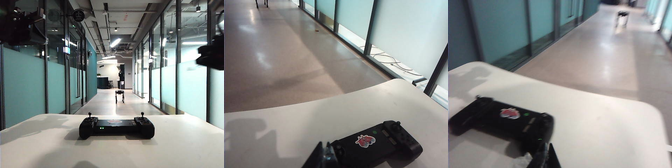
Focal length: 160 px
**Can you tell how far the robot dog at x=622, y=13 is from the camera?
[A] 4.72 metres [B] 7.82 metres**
[A]

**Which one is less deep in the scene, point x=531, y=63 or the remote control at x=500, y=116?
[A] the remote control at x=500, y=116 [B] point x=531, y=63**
[A]

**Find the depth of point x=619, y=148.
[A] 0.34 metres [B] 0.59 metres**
[A]

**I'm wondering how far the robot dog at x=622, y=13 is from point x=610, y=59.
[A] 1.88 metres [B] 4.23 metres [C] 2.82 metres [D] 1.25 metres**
[C]

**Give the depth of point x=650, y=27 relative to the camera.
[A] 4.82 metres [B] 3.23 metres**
[A]

